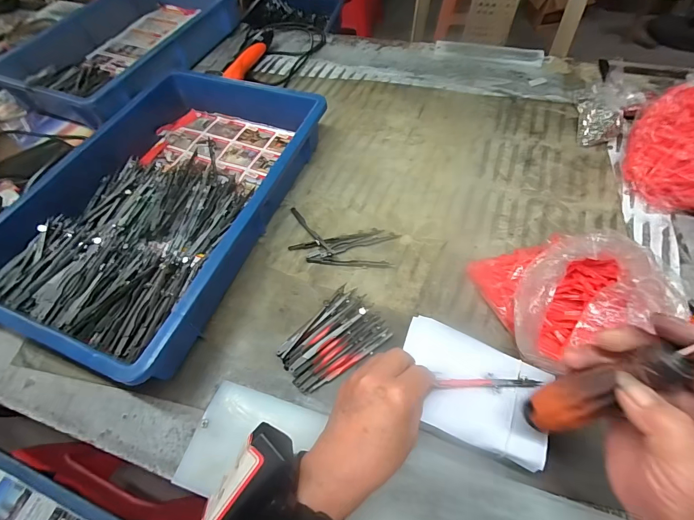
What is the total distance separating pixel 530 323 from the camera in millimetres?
339

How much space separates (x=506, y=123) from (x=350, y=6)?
163.4 centimetres

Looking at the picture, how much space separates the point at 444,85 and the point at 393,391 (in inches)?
22.61

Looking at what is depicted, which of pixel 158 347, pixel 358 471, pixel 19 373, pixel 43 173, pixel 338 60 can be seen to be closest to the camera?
pixel 358 471

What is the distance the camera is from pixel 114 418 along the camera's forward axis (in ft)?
1.171

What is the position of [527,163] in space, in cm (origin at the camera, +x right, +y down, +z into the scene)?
(26.5, -14.3, 51.5)

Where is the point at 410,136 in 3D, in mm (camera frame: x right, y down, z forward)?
(103, -202, 562)

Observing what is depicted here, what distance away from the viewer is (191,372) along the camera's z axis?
0.379 meters

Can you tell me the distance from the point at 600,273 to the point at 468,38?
805 millimetres

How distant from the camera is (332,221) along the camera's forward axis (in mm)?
481

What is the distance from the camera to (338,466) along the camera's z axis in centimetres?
25.3

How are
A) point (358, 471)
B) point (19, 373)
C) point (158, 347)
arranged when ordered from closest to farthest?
point (358, 471), point (158, 347), point (19, 373)

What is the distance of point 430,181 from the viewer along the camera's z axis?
51.7cm

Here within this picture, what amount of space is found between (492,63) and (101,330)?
73.8 centimetres

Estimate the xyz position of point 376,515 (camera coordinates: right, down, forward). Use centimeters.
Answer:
(2.4, 21.1, 30.5)

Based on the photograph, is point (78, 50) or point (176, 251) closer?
point (176, 251)

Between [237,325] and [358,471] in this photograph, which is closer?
[358,471]

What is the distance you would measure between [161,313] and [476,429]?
1.039 feet

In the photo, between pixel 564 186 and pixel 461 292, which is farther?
pixel 564 186

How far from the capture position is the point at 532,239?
1.488 feet

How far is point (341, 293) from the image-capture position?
40.4 cm

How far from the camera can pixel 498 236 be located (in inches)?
17.74

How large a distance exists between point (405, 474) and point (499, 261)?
24.4 centimetres
